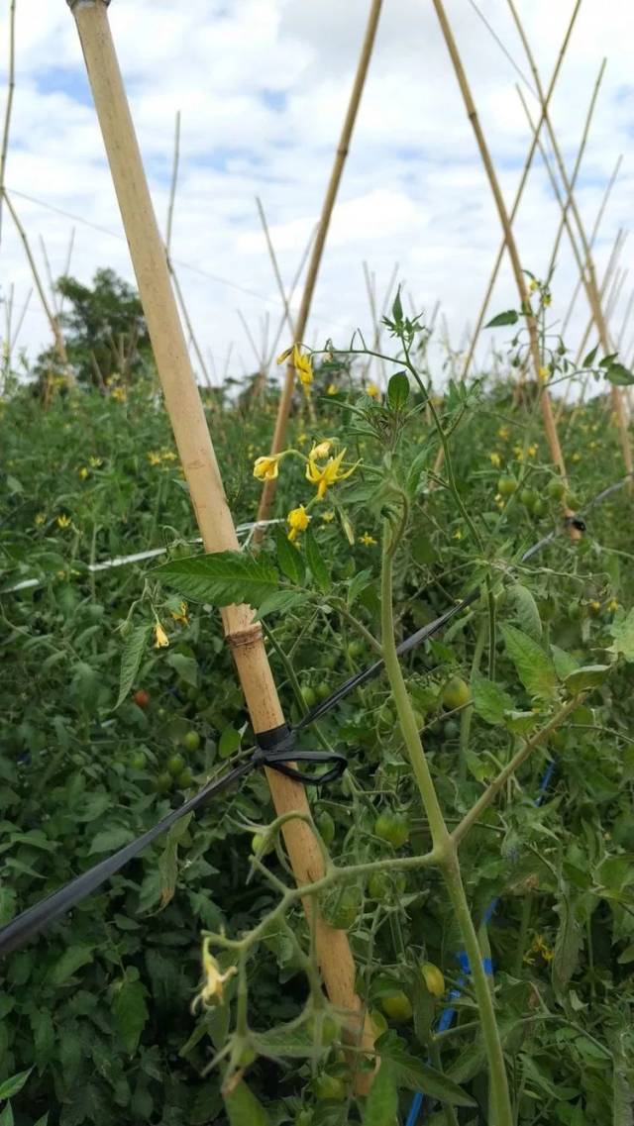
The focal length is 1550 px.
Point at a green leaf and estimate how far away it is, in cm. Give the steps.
Position in the image: (222, 577)
Endpoints: (155, 573), (278, 581)
Span in pixels = √((278 − 155)² + (581 − 573)²) = 123 px
Actual span ≈ 6.7 cm
Depth = focal length × actual span / span in pixels = 1550 × 6.7 / 123 = 84.4 cm
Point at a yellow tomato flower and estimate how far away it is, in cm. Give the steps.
Position in the image: (211, 978)
Endpoints: (204, 1007), (210, 940)
Span in pixels = √((210 − 204)² + (1007 − 940)²) = 67 px
Actual span ≈ 3.0 cm
Depth = focal length × actual span / span in pixels = 1550 × 3.0 / 67 = 69.4 cm
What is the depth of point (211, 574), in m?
0.827
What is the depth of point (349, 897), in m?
0.881
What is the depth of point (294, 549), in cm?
83.9
